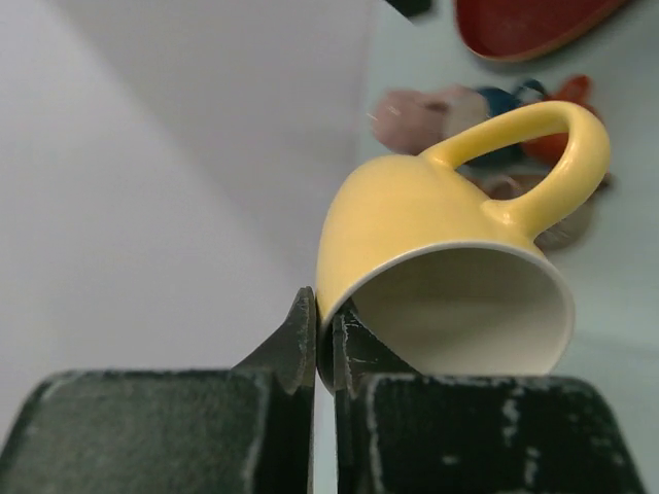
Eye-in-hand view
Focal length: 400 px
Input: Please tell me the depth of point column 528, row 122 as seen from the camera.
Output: About 129 millimetres
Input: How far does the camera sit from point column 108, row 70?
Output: About 593 millimetres
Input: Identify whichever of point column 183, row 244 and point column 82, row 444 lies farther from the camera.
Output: Point column 183, row 244
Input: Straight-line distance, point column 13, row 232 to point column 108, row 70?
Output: About 268 millimetres
